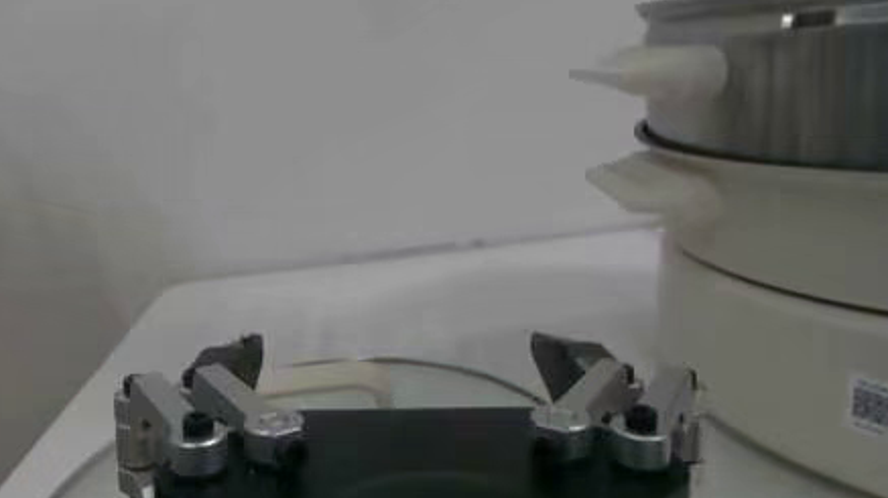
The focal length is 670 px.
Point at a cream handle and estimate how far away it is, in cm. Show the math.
Position in the image: (649, 185)
Endpoints: (601, 165), (719, 216)
Size in the image = √((719 - 601)² + (216 - 165)²) = 129 px
Real size ≈ 6.8 cm
Distance from the camera = focal length · real size / size in the image = 670 · 6.8 / 129 = 35.3 cm
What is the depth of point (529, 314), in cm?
52.0
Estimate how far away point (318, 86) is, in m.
0.66
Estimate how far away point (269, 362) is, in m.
0.48
